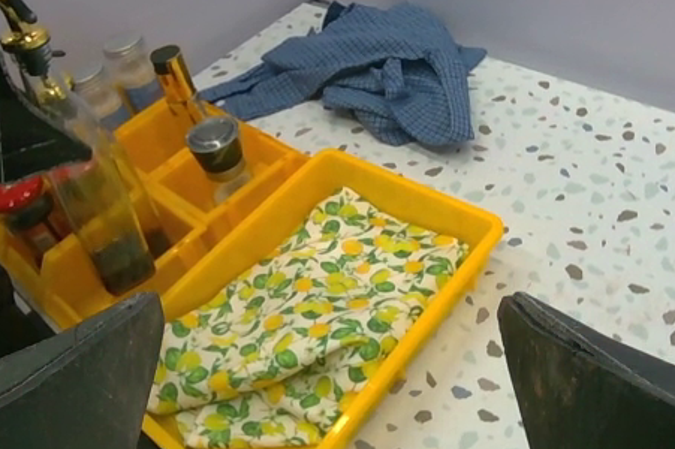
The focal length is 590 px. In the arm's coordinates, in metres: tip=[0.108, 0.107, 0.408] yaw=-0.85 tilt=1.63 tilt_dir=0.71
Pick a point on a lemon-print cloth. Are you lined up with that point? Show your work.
Lemon-print cloth: at (259, 368)
Spot straight below the gripper: below the picture
Offset right in the picture ≈ -0.131 m
Offset up in the picture ≈ 0.187 m
Picture right, in the arm's axes = (cos(yaw), sin(yaw)) = (cos(-0.85), sin(-0.85)) = (0.660, -0.751)
Picture up, in the arm's axes = (-sin(yaw), cos(yaw)) = (0.751, 0.660)
Move = offset right × picture right + offset up × picture up = -0.131 × (0.660, -0.751) + 0.187 × (0.751, 0.660) = (0.054, 0.222) m
Goal = tip + move = (0.108, 0.107) + (0.054, 0.222) = (0.162, 0.329) m
Distance to move = √(0.054² + 0.222²) = 0.228 m
Lined up (within 0.02 m)? 0.228 ≥ 0.02, so no
